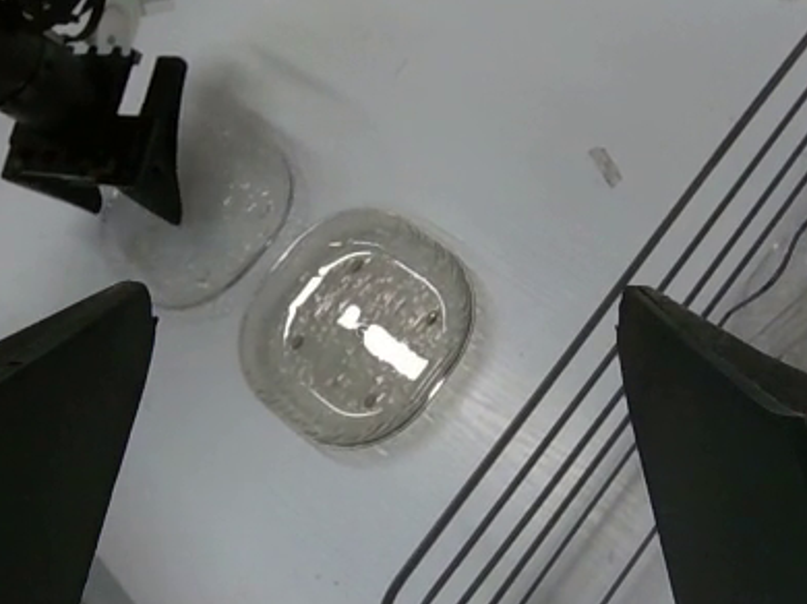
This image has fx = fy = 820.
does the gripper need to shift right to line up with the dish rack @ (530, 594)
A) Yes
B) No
A
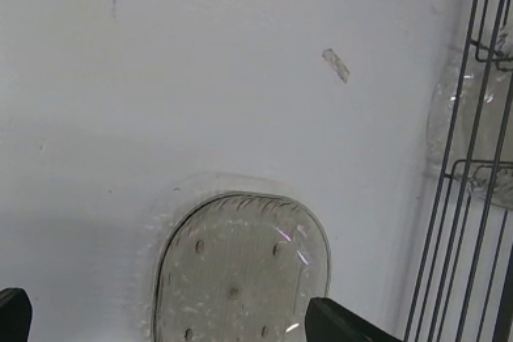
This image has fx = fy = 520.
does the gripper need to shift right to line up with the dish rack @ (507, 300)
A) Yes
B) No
A
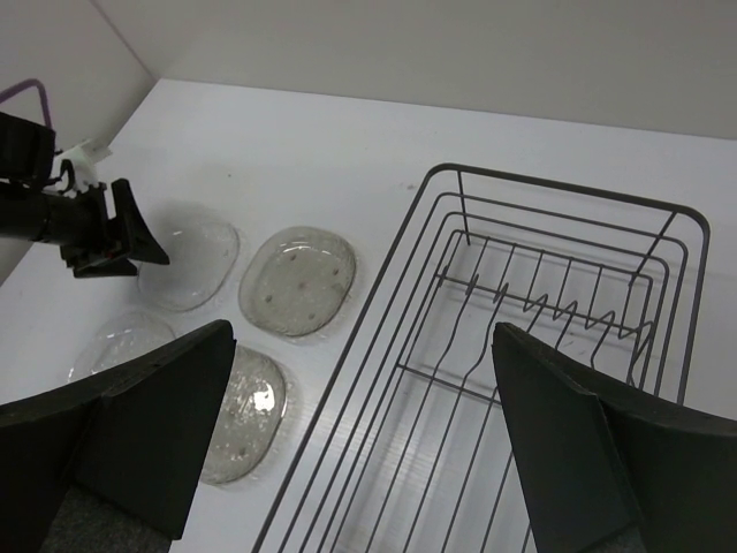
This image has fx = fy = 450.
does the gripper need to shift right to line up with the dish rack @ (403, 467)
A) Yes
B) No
A
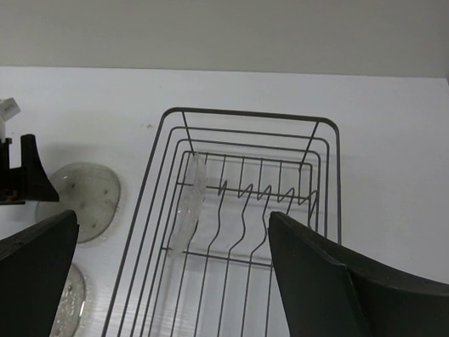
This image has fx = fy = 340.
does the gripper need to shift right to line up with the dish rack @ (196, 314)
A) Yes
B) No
A
